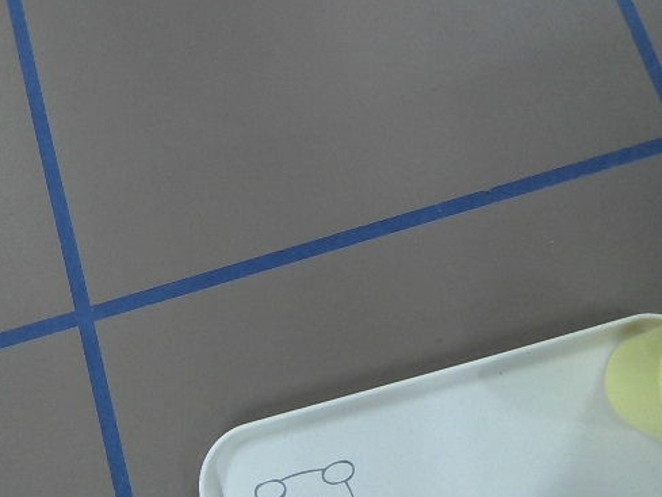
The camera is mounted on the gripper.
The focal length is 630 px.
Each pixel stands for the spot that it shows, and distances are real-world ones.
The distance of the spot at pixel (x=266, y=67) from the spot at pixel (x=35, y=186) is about 17.3 cm.
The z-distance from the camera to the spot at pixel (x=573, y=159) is 41.6 cm.
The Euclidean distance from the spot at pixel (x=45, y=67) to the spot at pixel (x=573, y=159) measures 35.9 cm.
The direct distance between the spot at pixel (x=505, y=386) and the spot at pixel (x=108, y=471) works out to 24.5 cm.
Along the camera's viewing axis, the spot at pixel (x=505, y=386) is 38.7 cm out.
